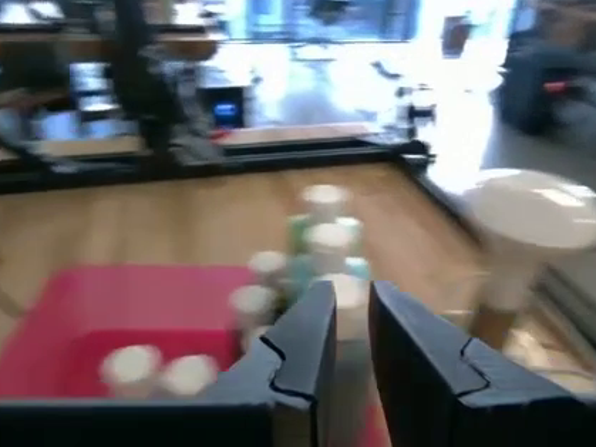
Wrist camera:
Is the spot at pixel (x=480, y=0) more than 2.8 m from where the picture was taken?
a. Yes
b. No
a

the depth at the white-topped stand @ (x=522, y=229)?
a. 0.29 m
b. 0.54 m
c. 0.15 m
a

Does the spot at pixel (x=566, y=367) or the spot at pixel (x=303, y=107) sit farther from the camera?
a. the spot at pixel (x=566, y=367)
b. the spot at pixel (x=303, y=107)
b

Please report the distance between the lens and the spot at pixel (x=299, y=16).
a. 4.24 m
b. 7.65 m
a

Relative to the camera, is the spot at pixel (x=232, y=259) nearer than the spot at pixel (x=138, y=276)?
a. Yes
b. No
b

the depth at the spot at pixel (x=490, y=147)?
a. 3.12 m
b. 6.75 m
a

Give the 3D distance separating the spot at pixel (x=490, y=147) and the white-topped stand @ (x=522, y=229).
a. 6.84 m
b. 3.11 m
b

